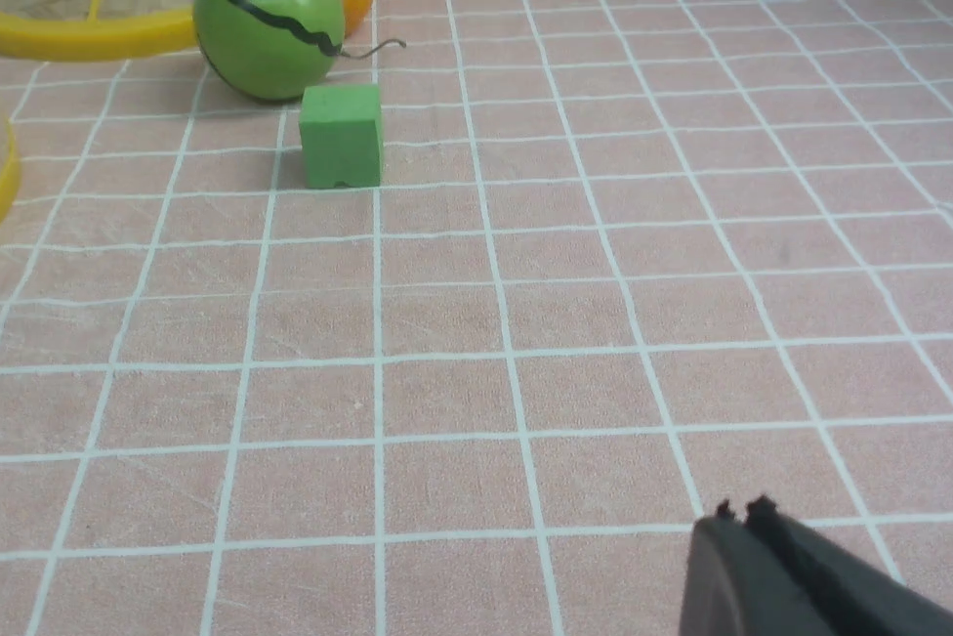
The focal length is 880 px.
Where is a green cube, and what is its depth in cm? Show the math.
Location: (342, 120)
Edges: (340, 85), (342, 186)
Size in the image = √((342 − 340)² + (186 − 85)²) = 101 px
Real size ≈ 4.6 cm
Depth = focal length × real size / size in the image = 880 × 4.6 / 101 = 40.1 cm
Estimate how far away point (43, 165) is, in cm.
43.3
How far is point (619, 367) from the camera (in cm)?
31.6
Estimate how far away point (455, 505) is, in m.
0.274
